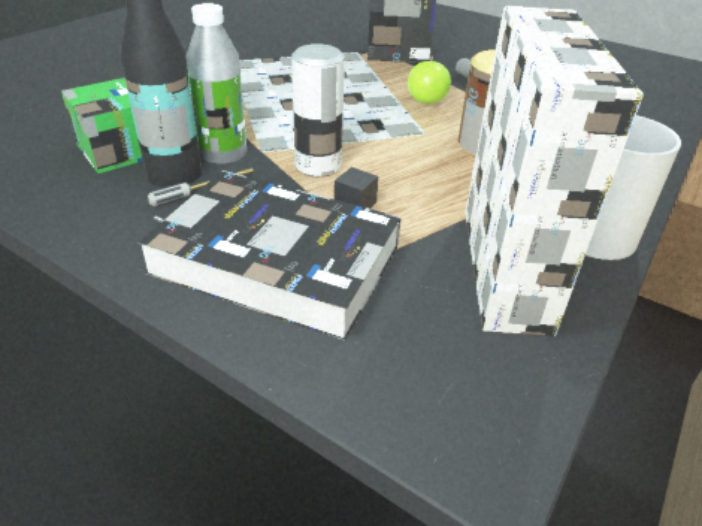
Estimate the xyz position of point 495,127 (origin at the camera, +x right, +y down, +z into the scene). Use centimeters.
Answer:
(11.8, -11.1, 46.2)

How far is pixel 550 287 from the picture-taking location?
1.407ft

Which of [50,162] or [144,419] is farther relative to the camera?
[144,419]

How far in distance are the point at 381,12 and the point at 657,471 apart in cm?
103.1

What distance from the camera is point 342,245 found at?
48.6cm

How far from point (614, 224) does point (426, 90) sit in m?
0.341

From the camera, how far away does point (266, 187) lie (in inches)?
21.68

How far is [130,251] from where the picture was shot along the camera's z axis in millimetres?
525

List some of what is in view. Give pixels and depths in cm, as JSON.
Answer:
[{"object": "bottle", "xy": [215, 88], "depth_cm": 59.1}, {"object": "book", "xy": [275, 251], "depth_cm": 47.7}, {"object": "cube", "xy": [357, 187], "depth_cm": 56.0}, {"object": "screwdriver", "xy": [176, 192], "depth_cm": 58.0}]

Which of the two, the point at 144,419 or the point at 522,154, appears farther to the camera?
the point at 144,419

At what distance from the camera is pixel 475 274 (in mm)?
510

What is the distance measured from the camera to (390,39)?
0.884 m

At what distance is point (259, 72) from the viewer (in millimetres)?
853

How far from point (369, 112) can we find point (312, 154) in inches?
7.33

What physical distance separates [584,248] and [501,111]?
0.412 ft

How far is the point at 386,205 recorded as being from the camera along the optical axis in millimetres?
595

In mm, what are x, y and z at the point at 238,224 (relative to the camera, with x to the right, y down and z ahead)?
(-99, -34, 504)
